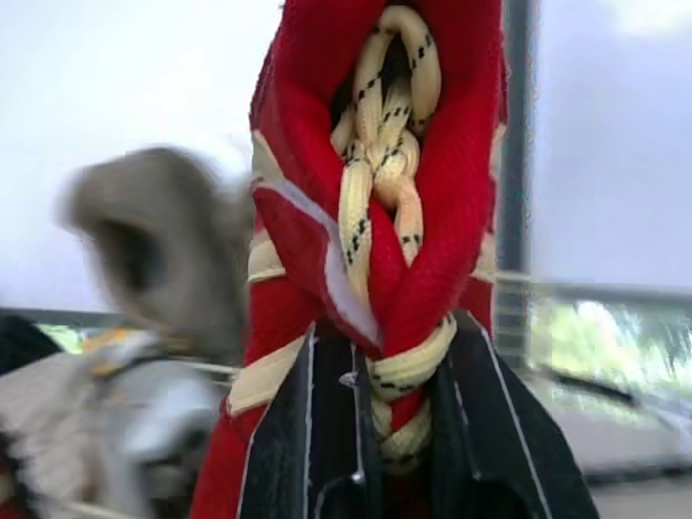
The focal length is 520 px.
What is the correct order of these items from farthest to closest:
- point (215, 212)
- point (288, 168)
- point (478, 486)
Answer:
point (215, 212), point (288, 168), point (478, 486)

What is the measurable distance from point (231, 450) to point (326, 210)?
4.9 cm

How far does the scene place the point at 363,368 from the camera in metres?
0.067

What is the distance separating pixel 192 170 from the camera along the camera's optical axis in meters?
0.300

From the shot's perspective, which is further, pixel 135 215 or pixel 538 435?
pixel 135 215

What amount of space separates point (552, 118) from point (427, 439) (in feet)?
2.157

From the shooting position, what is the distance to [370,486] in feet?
0.191

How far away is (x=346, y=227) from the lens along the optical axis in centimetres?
7.0

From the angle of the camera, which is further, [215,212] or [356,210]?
[215,212]

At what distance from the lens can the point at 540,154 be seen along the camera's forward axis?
0.658 meters

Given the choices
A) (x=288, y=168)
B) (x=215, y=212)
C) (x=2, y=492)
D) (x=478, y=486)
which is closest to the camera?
(x=478, y=486)

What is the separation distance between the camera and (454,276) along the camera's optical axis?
69 millimetres

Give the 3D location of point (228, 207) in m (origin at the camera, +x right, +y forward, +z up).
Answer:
(-0.068, 0.301, 0.030)

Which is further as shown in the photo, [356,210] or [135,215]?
[135,215]

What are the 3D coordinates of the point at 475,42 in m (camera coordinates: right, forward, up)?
(0.019, 0.076, 0.031)

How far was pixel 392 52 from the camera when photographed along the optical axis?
0.270ft

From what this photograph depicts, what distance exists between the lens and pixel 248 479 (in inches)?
2.38

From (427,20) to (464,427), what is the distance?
57 mm

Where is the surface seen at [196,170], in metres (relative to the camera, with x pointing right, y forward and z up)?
(-0.087, 0.301, 0.052)

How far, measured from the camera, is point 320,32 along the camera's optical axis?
0.075 metres
